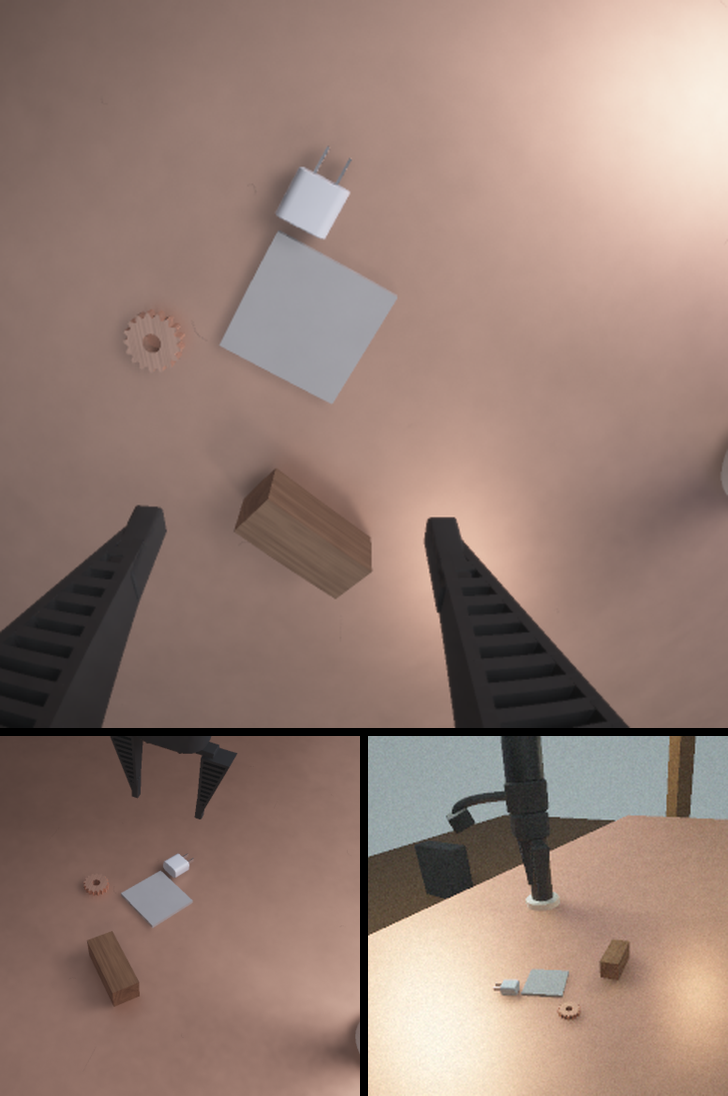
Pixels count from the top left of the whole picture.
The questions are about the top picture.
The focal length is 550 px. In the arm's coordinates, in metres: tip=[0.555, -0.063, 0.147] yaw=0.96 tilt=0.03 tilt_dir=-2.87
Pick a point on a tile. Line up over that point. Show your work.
Tile: at (307, 317)
Spot straight below the gripper: (325, 328)
Error right in the image ≈ -0.011 m
Error up in the image ≈ 0.006 m
Image right, in the arm's axes = (cos(yaw), sin(yaw)) = (cos(0.96), sin(0.96)) = (0.574, 0.819)
Image up, in the arm's axes = (-sin(yaw), cos(yaw)) = (-0.819, 0.574)
Move = error right * image right + error up * image up = -0.011 * (0.574, 0.819) + 0.006 * (-0.819, 0.574) = (-0.011, -0.006) m
New position = tip + move = (0.555, -0.063) + (-0.011, -0.006) = (0.544, -0.069) m
Length of the move = sqrt((-0.011)^2 + (-0.006)^2) = 0.013 m
Already lined up (within 0.02 m)? 0.013 < 0.02, so yes
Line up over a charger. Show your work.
Charger: at (313, 201)
Spot straight below the gripper: (325, 328)
Error right in the image ≈ -0.008 m
Error up in the image ≈ 0.071 m
Image right, in the arm's axes = (cos(yaw), sin(yaw)) = (cos(0.96), sin(0.96)) = (0.574, 0.819)
Image up, in the arm's axes = (-sin(yaw), cos(yaw)) = (-0.819, 0.574)
Move = error right * image right + error up * image up = -0.008 * (0.574, 0.819) + 0.071 * (-0.819, 0.574) = (-0.063, 0.034) m
New position = tip + move = (0.555, -0.063) + (-0.063, 0.034) = (0.492, -0.029) m
Length of the move = sqrt((-0.063)^2 + 0.034^2) = 0.072 m
Already lined up (within 0.02 m)? 0.072 >= 0.02, so no
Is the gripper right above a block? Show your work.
Block: at (303, 534)
Spot straight below the gripper: (325, 328)
Error right in the image ≈ -0.010 m
Error up in the image ≈ -0.120 m
Image right, in the arm's axes = (cos(yaw), sin(yaw)) = (cos(0.96), sin(0.96)) = (0.574, 0.819)
Image up, in the arm's axes = (-sin(yaw), cos(yaw)) = (-0.819, 0.574)
Move = error right * image right + error up * image up = -0.010 * (0.574, 0.819) + (-0.120) * (-0.819, 0.574) = (0.093, -0.077) m
New position = tip + move = (0.555, -0.063) + (0.093, -0.077) = (0.648, -0.140) m
Length of the move = sqrt(0.093^2 + (-0.077)^2) = 0.121 m
Lined up (within 0.02 m)? 0.121 >= 0.02, so no
